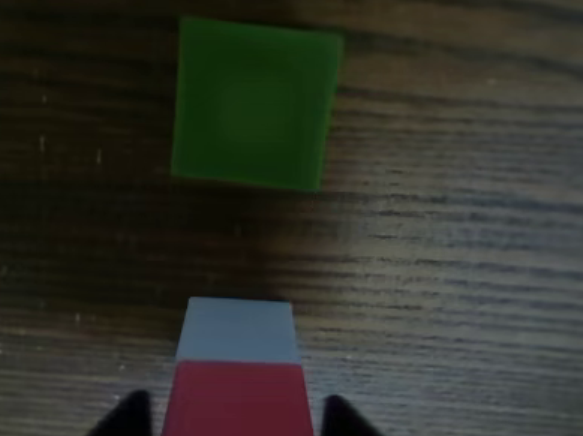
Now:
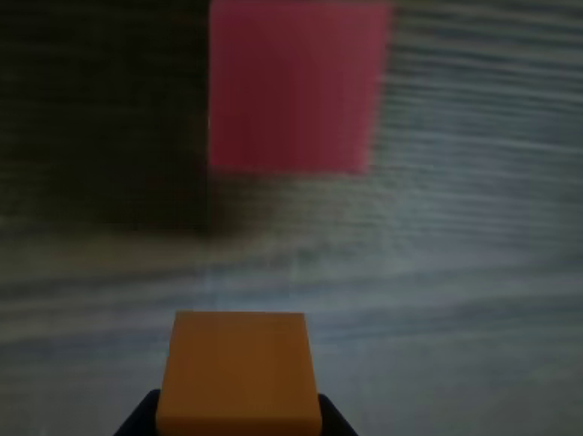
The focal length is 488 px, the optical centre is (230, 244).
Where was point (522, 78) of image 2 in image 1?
[484, 357]
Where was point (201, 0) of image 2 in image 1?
[177, 296]
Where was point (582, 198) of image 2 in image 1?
out of view
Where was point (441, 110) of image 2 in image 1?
[407, 381]
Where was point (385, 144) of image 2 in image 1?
[355, 408]
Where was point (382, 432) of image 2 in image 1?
out of view
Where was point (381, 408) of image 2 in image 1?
out of view
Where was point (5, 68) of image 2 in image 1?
out of view
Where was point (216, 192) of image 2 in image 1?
out of view
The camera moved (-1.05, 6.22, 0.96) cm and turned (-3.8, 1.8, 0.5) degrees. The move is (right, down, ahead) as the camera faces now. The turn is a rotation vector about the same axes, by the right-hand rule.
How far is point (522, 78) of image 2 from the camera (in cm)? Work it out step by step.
In image 1: (484, 357)
Lens distortion: small
With the camera's turn undone = (484, 357) rotated by (3.8, -1.8, -0.5) degrees = (463, 320)
Disparity in y = 320 - 78 = 242 px
Pixels from centre = 320 - 244 = 76 px
Depth = (focal length * move down - pixels from centre * move ahead) / disparity = (488 * 6.22 - 76 * 0.96) / 242 = (3035.36 - 72.96) / 242 = 2962.4 / 242 = 12.2 cm
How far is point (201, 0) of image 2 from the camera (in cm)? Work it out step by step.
In image 1: (177, 296)
Lens distortion: small
With the camera's turn undone = (177, 296) rotated by (3.8, -1.8, -0.5) degrees = (162, 264)
Disparity in y = 264 - 0 = 264 px
Pixels from centre = 264 - 244 = 20 px
Depth = (focal length * move down - pixels from centre * move ahead) / disparity = (488 * 6.22 - 20 * 0.96) / 264 = (3035.36 - 19.2) / 264 = 3016.16 / 264 = 11.4 cm
